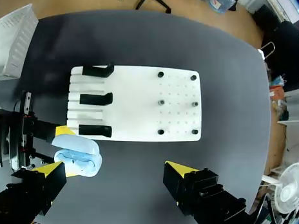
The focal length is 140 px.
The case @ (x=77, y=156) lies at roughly 11.6 centimetres from the camera.
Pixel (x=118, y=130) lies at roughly 26.9 centimetres from the camera.
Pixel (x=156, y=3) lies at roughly 115.6 centimetres from the camera.
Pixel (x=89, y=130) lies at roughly 23.7 centimetres from the camera.
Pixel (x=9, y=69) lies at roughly 18.6 centimetres from the camera.
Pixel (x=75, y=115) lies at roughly 25.5 centimetres from the camera.
